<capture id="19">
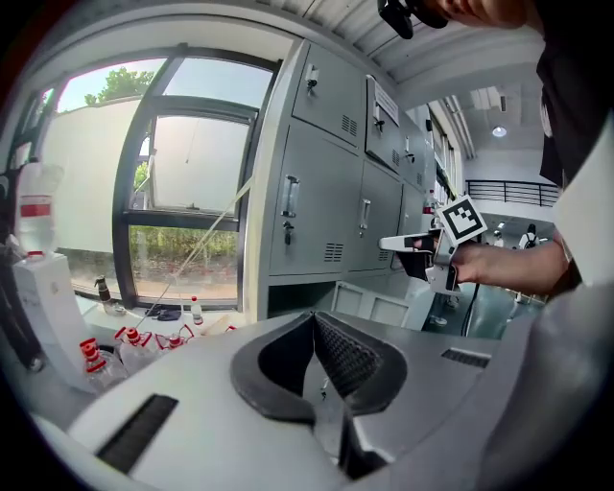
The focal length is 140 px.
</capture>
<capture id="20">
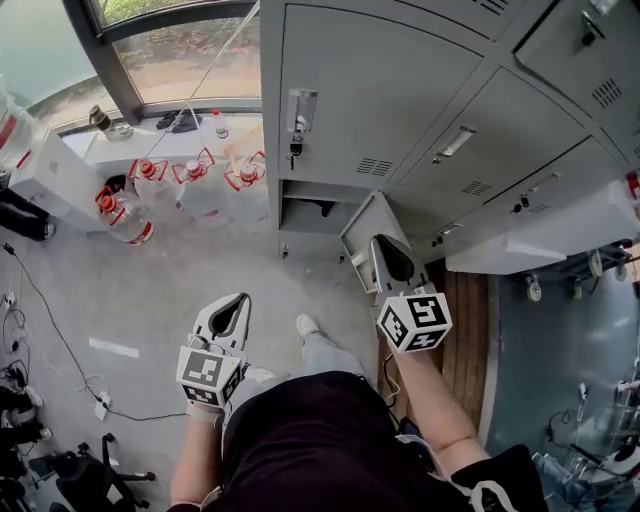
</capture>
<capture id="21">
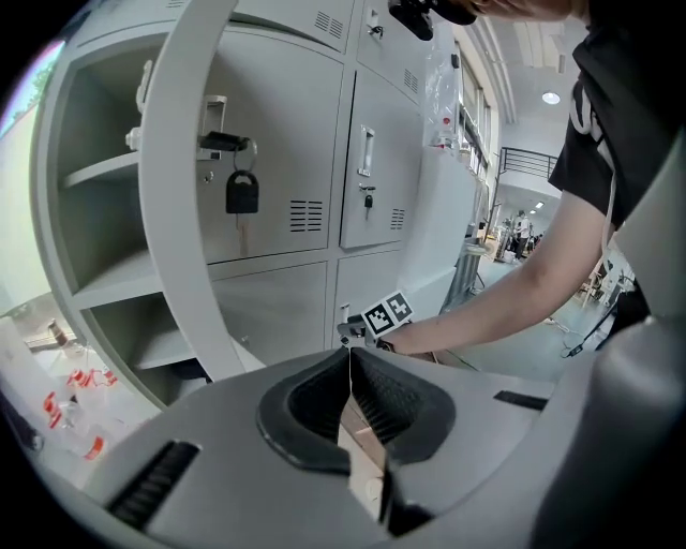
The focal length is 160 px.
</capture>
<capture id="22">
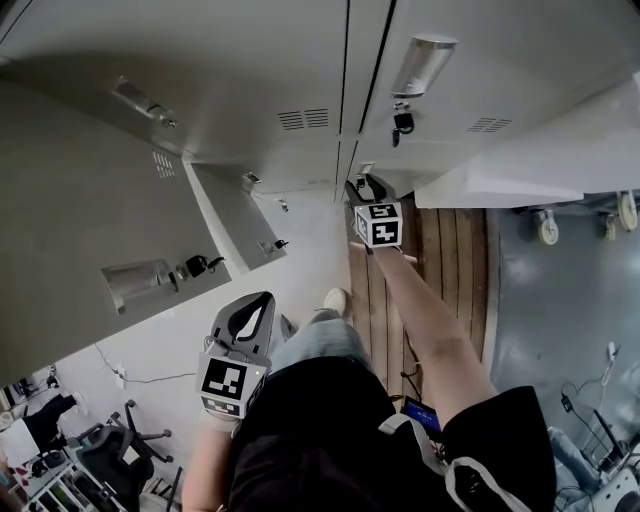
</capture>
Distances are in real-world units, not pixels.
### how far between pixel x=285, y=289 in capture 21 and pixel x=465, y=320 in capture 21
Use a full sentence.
The distance separating pixel x=285, y=289 in capture 21 and pixel x=465, y=320 in capture 21 is roughly 14.2 inches.

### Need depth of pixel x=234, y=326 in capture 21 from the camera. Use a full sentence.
Looking through the camera, pixel x=234, y=326 in capture 21 is about 11.6 inches away.

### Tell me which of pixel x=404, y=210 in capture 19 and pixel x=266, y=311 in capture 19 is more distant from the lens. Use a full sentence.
In terms of distance to the camera, between pixel x=404, y=210 in capture 19 and pixel x=266, y=311 in capture 19 the larger belongs to pixel x=404, y=210 in capture 19.

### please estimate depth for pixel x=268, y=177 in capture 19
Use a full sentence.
Measured from the camera, pixel x=268, y=177 in capture 19 is 13.5 inches away.

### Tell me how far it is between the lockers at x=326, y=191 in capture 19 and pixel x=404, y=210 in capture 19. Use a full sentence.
Taking depth into account, the lockers at x=326, y=191 in capture 19 and pixel x=404, y=210 in capture 19 are 18.6 inches apart.

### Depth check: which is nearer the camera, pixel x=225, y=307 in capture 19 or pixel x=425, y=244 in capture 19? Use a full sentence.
Of pixel x=225, y=307 in capture 19 and pixel x=425, y=244 in capture 19, nearest the camera position is pixel x=425, y=244 in capture 19.

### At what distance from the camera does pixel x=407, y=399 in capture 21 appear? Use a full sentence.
The estimated depth of pixel x=407, y=399 in capture 21 from the camera is 2.4 inches.

